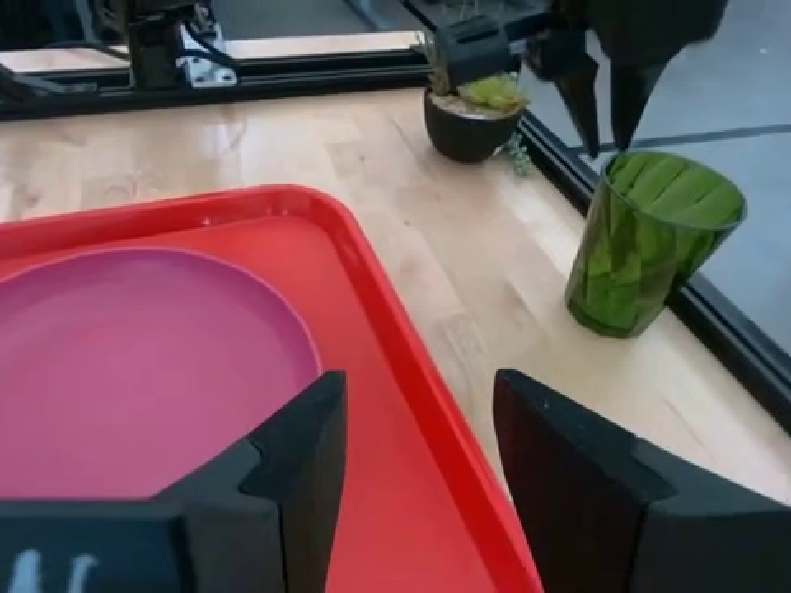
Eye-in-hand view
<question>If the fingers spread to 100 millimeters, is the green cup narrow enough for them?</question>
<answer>Yes</answer>
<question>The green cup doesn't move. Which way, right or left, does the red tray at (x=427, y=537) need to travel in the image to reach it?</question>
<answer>Right</answer>
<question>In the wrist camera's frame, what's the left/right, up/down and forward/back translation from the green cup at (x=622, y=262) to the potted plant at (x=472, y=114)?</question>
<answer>70 millimeters to the left, 151 millimeters up, 151 millimeters forward</answer>
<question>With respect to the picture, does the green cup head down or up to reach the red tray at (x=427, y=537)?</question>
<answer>Down</answer>
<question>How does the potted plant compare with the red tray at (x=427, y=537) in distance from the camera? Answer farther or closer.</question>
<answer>Farther</answer>
